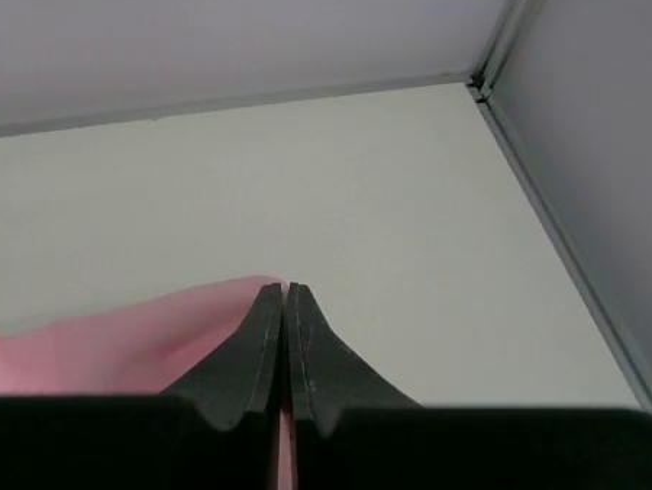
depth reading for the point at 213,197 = 60.8 cm
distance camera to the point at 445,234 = 62.3 cm
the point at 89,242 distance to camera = 56.0 cm
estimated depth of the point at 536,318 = 58.2 cm
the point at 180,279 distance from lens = 55.2 cm
